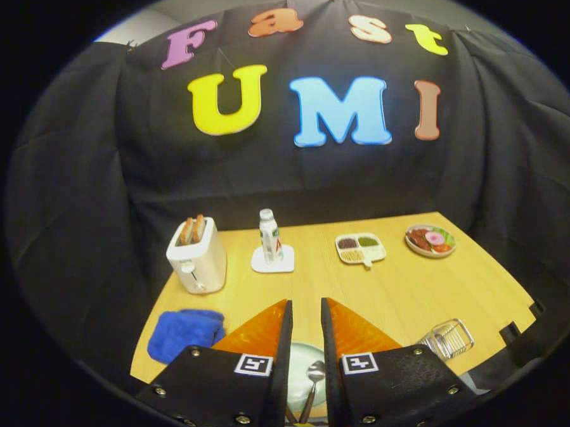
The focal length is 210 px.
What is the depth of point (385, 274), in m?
0.558
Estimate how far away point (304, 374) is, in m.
0.279
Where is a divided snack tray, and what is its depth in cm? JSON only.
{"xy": [361, 249], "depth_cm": 66.7}
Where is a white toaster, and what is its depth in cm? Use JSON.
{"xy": [197, 257], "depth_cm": 41.9}
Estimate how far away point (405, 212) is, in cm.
86.8
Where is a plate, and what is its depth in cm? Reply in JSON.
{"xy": [299, 370], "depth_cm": 28.7}
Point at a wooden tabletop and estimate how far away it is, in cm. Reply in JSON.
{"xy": [406, 287], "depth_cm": 49.8}
